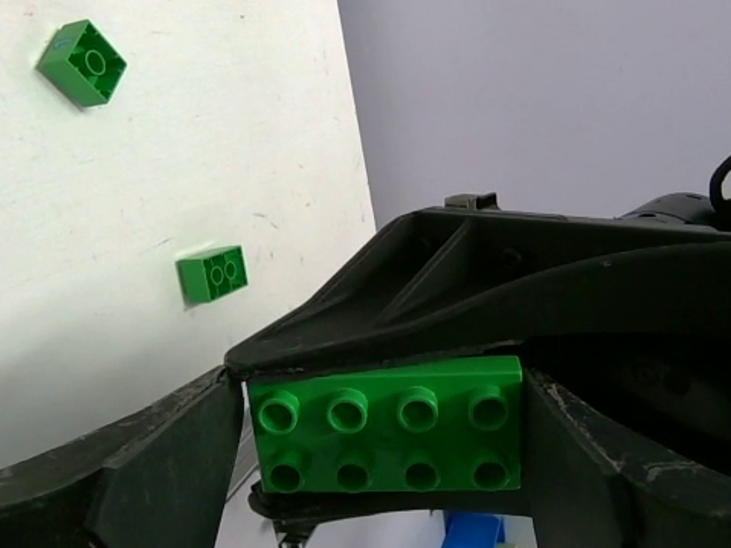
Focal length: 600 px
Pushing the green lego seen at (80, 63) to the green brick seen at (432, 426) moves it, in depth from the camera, closer
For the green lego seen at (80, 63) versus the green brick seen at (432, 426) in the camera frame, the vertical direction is up.
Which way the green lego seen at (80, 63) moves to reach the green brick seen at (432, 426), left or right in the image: right.
